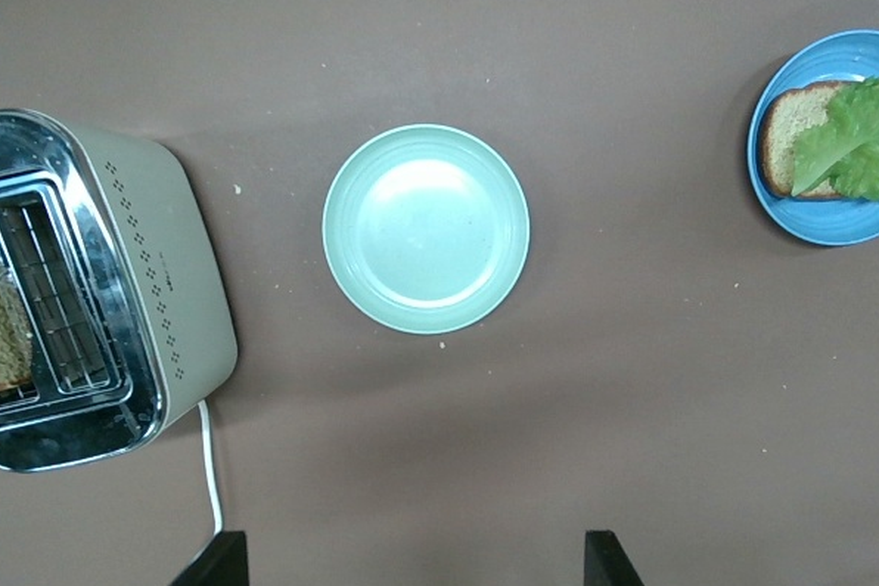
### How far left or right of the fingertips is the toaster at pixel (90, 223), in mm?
237 left

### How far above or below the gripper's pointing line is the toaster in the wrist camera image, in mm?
112 up

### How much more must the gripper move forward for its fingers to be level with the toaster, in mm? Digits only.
231

